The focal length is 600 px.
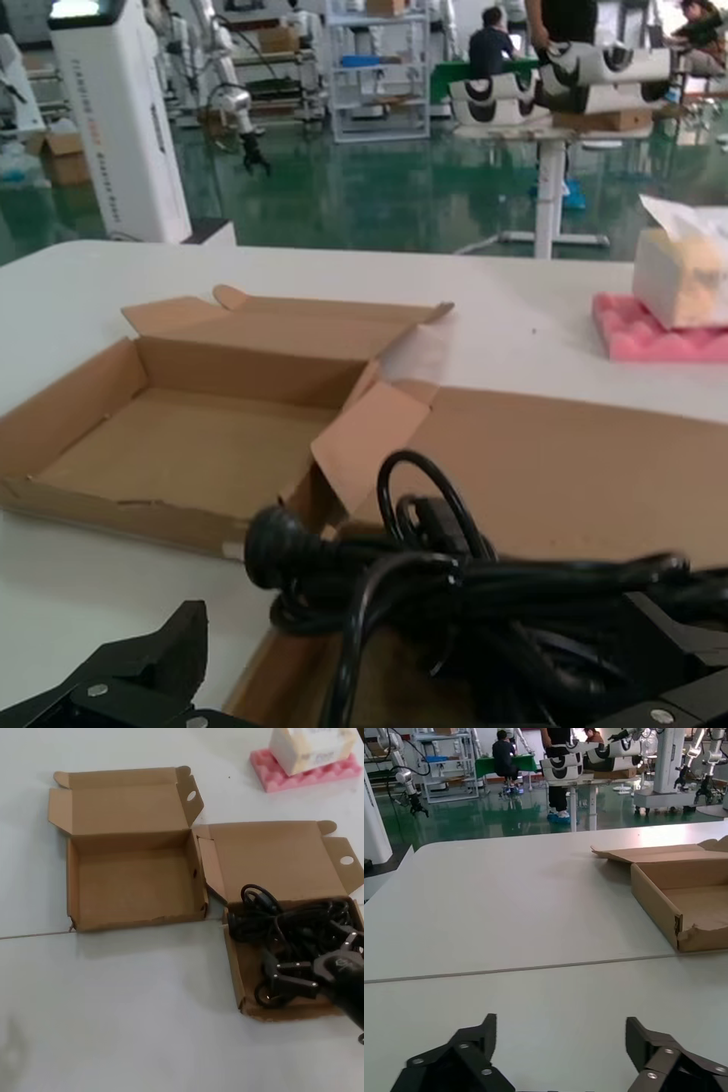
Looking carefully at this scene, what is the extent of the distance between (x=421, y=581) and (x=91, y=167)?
8.165ft

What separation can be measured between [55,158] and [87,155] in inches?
128.92

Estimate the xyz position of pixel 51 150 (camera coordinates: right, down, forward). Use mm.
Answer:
(-2580, -1767, 5024)

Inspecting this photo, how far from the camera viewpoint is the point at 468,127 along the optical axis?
6.208ft

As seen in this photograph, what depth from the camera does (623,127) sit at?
163.1cm

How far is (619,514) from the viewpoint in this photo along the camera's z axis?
1.096ft

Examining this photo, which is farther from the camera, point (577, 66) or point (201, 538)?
point (577, 66)

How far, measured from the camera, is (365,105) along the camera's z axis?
18.950 ft

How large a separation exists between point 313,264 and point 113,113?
179.4 centimetres

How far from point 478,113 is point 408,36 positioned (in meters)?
4.557

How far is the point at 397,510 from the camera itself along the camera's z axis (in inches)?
12.11

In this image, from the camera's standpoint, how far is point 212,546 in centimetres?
37.4

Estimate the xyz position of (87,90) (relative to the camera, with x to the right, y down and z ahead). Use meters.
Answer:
(-1.007, -0.998, 2.202)

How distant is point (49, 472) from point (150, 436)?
78mm

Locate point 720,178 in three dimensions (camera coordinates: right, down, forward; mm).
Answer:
(2252, -1174, 3614)

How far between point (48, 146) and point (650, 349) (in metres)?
5.748

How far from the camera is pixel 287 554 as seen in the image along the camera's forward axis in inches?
10.27

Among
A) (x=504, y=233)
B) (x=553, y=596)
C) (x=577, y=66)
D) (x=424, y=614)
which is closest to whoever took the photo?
(x=553, y=596)

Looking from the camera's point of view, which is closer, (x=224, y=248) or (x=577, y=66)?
(x=224, y=248)

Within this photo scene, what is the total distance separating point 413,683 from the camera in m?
0.288

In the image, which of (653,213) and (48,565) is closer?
(48,565)

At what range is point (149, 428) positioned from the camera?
1.674 ft

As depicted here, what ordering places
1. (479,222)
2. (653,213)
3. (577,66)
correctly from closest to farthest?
(653,213) < (577,66) < (479,222)
